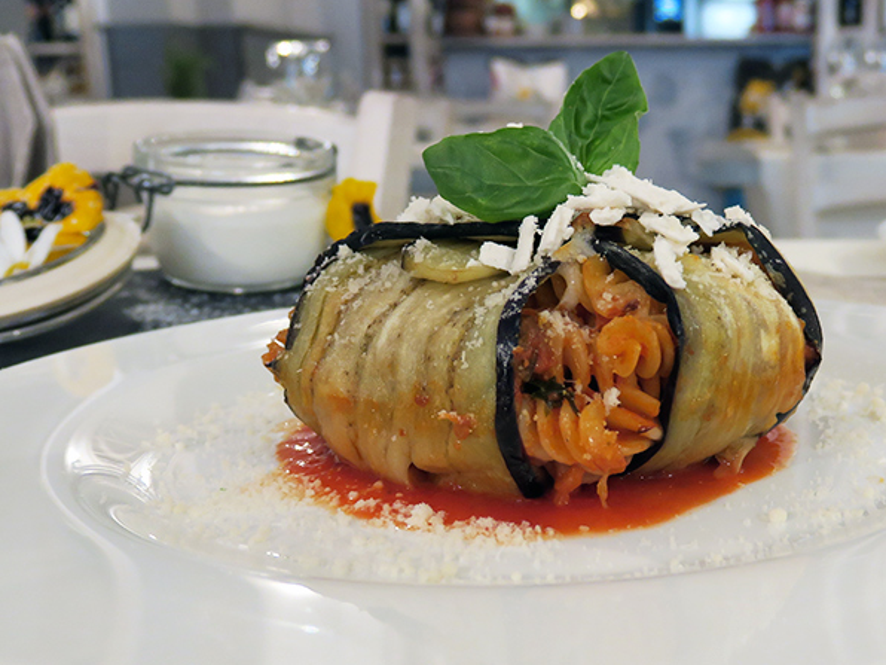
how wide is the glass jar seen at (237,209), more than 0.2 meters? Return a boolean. false
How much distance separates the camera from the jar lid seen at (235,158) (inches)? 26.6 inches
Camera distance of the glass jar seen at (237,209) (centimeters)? 65.0 centimeters
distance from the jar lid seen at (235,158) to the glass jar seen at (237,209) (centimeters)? 4.0 centimeters
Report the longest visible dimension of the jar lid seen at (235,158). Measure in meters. 0.106 meters
